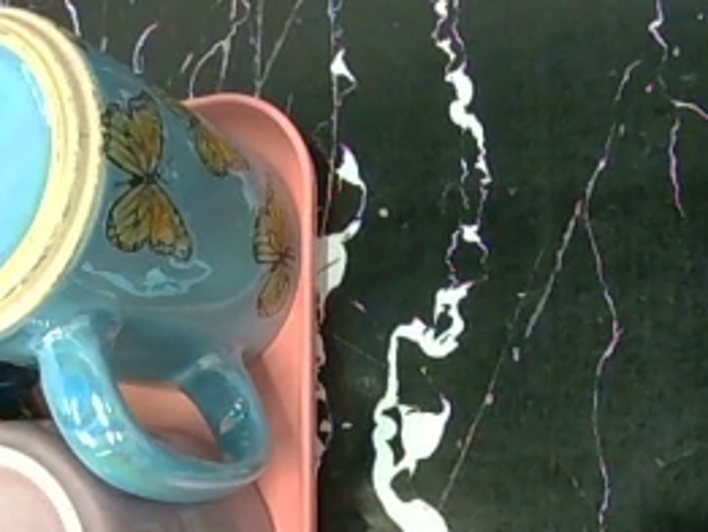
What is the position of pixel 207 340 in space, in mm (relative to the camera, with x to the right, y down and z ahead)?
(-41, 21, 298)

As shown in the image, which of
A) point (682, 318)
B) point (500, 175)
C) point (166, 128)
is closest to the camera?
point (166, 128)

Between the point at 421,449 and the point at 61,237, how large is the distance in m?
0.130

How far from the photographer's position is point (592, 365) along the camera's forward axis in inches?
11.86

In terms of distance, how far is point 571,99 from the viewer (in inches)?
12.61

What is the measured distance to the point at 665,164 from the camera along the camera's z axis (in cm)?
30.7

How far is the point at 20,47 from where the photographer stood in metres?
0.246

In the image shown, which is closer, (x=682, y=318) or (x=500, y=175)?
(x=682, y=318)

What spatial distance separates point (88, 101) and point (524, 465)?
155 millimetres

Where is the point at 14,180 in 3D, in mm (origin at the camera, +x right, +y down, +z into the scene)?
(-77, -20, 239)

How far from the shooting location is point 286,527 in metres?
0.317

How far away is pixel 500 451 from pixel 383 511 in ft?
0.127

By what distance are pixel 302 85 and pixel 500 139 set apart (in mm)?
69

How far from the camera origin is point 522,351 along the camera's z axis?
0.309 m

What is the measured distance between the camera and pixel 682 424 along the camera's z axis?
0.290 m

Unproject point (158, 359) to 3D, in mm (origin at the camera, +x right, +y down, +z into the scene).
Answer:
(-55, 26, 292)

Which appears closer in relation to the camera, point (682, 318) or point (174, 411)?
point (682, 318)

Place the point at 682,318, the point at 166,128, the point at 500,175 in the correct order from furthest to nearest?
the point at 500,175, the point at 682,318, the point at 166,128

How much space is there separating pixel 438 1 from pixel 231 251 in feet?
0.356

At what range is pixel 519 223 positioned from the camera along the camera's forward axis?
317mm

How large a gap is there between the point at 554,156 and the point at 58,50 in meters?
0.145

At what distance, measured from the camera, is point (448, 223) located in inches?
12.80
